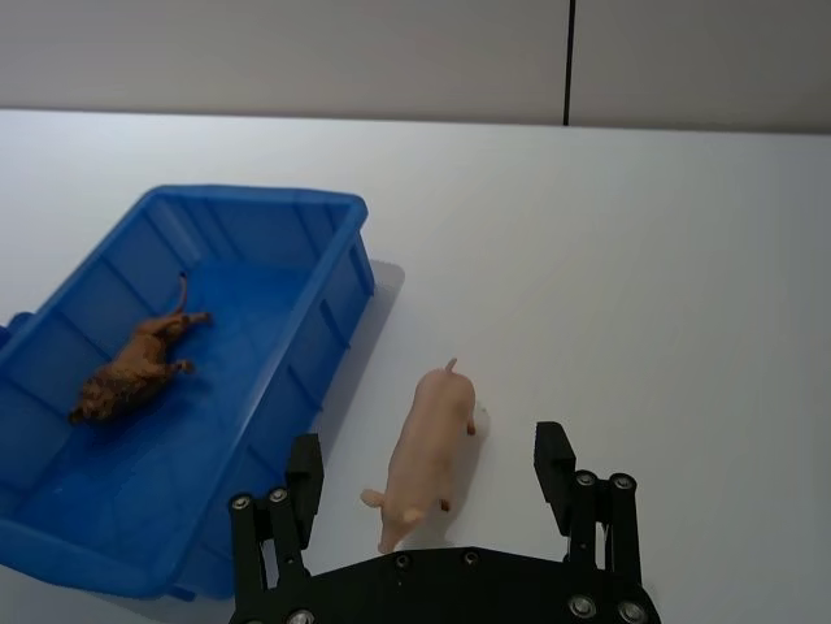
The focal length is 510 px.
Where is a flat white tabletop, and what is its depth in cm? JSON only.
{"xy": [648, 260], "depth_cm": 34.6}
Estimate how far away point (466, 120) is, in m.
0.49
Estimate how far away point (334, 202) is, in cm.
33.0
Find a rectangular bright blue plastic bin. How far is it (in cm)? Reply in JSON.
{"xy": [253, 196], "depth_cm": 35.1}
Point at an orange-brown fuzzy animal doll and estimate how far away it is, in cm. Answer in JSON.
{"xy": [129, 372], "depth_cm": 32.0}
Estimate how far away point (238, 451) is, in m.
0.23
